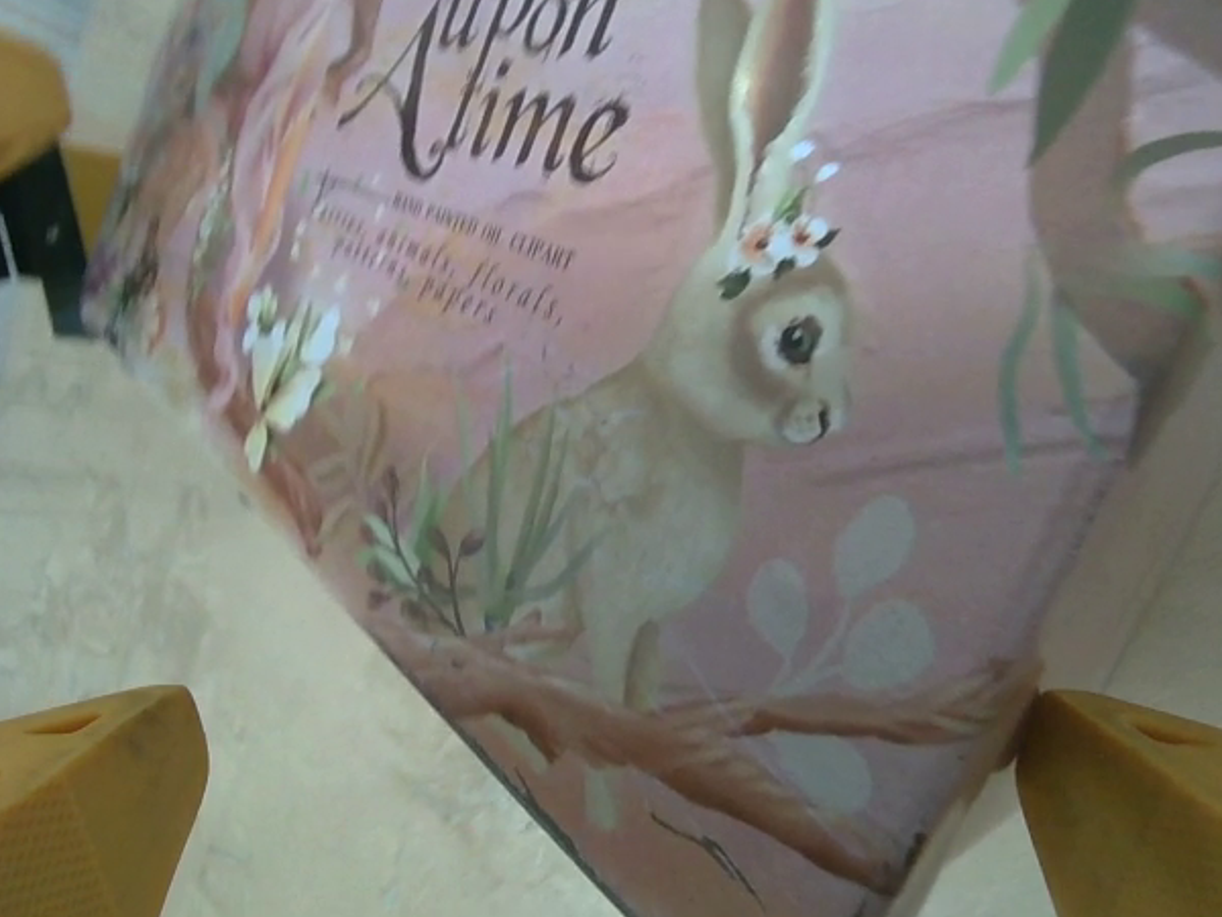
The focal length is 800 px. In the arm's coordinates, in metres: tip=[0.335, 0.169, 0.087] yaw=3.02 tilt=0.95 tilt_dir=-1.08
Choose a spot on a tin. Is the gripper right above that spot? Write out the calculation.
Tin: at (770, 361)
Going straight down, the gripper lands at: (608, 726)
Offset right in the image ≈ 0.029 m
Offset up in the image ≈ 0.035 m
Image right, in the arm's axes = (cos(yaw), sin(yaw)) = (cos(3.02), sin(3.02)) = (-0.993, 0.121)
Image up, in the arm's axes = (-sin(yaw), cos(yaw)) = (-0.121, -0.993)
Move = offset right × image right + offset up × image up = 0.029 × (-0.993, 0.121) + 0.035 × (-0.121, -0.993) = (-0.033, -0.031) m
Target = tip + move = (0.335, 0.169) + (-0.033, -0.031) = (0.302, 0.138) m
Distance to move = √((-0.033)² + (-0.031)²) = 0.045 m
Lined up (within 0.02 m)? 0.045 ≥ 0.02, so no
